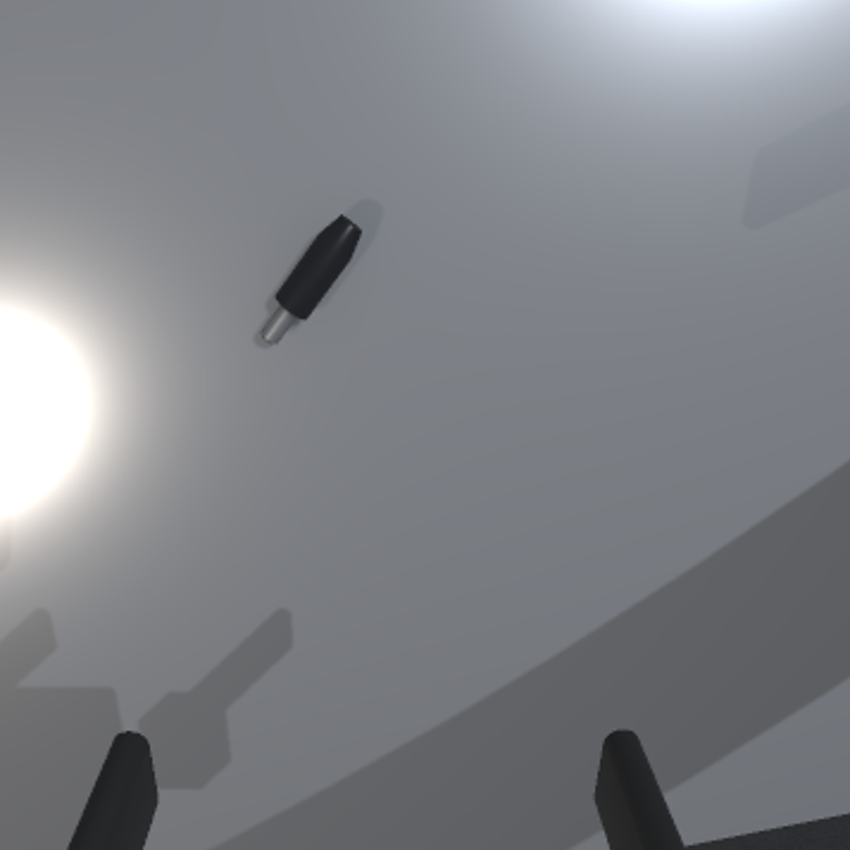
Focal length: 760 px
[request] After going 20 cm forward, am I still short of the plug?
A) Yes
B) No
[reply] B)
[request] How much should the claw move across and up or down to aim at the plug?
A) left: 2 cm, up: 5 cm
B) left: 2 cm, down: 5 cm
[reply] A)
